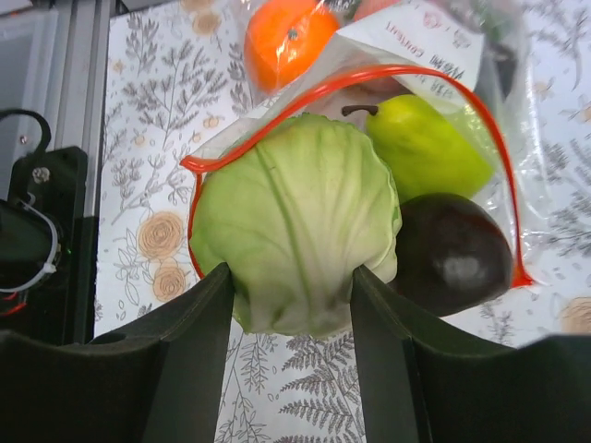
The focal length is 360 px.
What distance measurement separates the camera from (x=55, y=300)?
0.278 meters

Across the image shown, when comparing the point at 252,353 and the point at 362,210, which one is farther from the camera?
the point at 252,353

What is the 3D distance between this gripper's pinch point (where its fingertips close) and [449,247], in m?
0.075

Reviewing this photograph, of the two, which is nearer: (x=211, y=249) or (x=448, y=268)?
(x=211, y=249)

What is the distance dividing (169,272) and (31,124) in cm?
22.6

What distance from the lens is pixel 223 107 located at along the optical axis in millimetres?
320

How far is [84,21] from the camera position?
396 mm

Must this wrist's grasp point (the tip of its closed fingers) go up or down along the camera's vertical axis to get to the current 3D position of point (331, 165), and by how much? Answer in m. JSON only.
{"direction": "up", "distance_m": 0.042}

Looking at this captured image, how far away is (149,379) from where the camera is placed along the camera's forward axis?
6.0 centimetres

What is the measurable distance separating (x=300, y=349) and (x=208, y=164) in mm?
150

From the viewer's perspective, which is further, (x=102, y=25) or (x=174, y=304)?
(x=102, y=25)

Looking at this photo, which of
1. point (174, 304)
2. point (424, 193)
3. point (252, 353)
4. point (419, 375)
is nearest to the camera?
point (419, 375)

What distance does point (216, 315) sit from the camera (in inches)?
4.19

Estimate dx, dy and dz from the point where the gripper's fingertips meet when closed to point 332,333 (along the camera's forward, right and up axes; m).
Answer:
(0.002, 0.017, -0.026)

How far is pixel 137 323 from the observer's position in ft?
0.281

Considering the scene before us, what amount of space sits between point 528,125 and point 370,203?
206 millimetres

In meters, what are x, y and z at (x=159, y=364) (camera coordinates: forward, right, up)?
(0.064, -0.024, -0.025)

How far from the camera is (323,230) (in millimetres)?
132

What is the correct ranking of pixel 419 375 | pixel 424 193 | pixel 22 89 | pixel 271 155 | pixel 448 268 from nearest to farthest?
1. pixel 419 375
2. pixel 271 155
3. pixel 448 268
4. pixel 424 193
5. pixel 22 89

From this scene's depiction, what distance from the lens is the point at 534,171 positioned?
257 mm

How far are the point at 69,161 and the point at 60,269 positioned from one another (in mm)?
101

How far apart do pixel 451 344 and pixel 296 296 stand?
0.074 metres

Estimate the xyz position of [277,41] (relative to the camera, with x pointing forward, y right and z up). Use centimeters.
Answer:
(24.5, -1.2, 12.5)

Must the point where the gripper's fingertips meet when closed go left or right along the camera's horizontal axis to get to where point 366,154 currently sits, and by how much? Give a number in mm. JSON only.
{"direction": "right", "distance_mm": 30}

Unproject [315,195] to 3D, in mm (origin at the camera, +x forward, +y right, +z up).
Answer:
(133, 7, 11)

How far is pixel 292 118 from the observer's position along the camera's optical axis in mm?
151

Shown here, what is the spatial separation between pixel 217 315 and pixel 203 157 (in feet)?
0.229
